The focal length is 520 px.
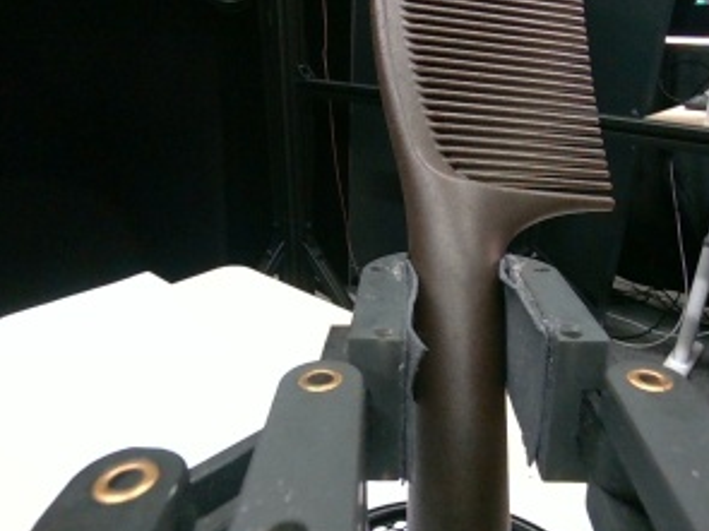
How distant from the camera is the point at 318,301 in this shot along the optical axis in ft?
1.670

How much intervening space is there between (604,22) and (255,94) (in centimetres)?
93.1

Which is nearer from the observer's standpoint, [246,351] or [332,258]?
[246,351]

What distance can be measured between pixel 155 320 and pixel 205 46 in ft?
3.498

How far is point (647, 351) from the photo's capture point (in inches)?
59.06

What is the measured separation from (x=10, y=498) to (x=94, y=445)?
4.3 cm

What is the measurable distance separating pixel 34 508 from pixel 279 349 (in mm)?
172

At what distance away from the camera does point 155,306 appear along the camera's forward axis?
46.3 cm

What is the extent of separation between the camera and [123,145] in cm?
123.9

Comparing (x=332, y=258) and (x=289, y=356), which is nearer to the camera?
(x=289, y=356)

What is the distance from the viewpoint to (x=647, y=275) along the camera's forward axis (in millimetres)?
1607

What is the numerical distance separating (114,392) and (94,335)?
0.085m

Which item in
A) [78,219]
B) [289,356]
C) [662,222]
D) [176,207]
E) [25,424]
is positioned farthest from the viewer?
[662,222]

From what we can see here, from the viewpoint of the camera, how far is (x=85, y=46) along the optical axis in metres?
1.124

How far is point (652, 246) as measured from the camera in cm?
157.0

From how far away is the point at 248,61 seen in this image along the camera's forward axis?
1.420 meters

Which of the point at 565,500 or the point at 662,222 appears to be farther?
the point at 662,222

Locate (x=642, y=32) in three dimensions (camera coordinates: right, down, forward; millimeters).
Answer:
(697, -565, 1189)

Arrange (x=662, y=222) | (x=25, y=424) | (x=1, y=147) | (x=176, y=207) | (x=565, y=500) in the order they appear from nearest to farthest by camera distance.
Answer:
(x=565, y=500)
(x=25, y=424)
(x=1, y=147)
(x=176, y=207)
(x=662, y=222)

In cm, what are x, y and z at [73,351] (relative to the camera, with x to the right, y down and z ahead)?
(-20.1, 6.3, 39.9)

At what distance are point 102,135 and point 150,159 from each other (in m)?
0.121

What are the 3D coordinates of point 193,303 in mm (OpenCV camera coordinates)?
(-137, 33, 467)

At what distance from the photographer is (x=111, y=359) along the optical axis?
1.284 ft
